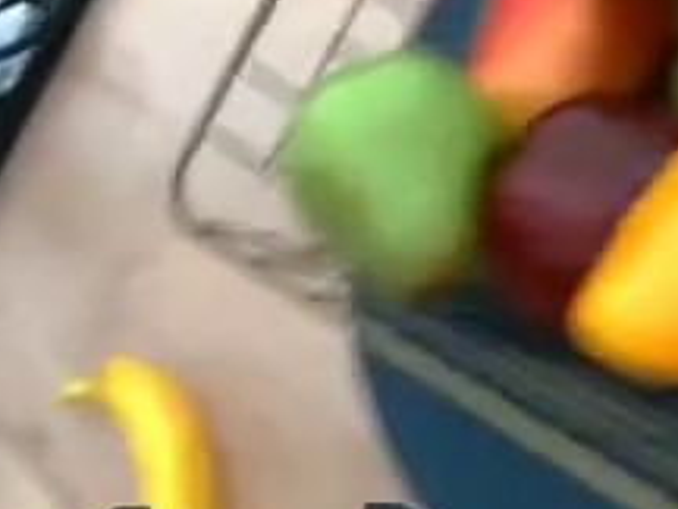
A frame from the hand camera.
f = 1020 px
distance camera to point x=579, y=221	327 millimeters
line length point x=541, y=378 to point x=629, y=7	131 millimeters
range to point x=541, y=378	390 millimeters
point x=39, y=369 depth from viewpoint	550 millimeters
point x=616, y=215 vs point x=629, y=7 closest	Point x=616, y=215
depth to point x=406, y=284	337 millimeters
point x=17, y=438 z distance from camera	542 millimeters
